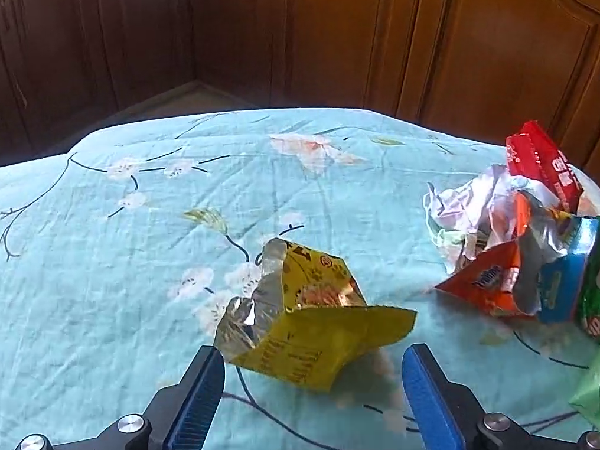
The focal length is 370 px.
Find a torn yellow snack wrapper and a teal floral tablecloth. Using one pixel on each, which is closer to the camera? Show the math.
Torn yellow snack wrapper: pixel (308, 321), depth ~ 12.6 cm
Teal floral tablecloth: pixel (72, 268), depth ~ 17.9 cm
Comparison: 12.6 < 17.9
Closer to the camera: torn yellow snack wrapper
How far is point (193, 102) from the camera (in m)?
1.203
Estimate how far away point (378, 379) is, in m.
0.155
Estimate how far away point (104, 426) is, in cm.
12.8
